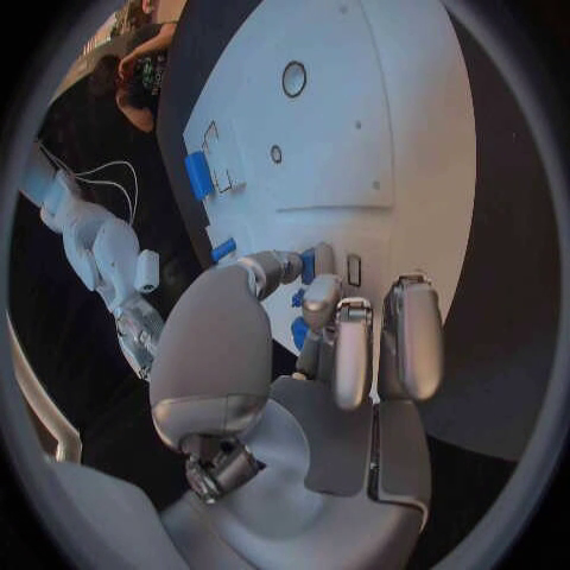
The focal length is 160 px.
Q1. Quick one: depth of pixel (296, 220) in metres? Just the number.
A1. 0.143

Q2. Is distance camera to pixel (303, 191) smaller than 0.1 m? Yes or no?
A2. no

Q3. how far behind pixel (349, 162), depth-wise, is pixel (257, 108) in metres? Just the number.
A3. 0.024

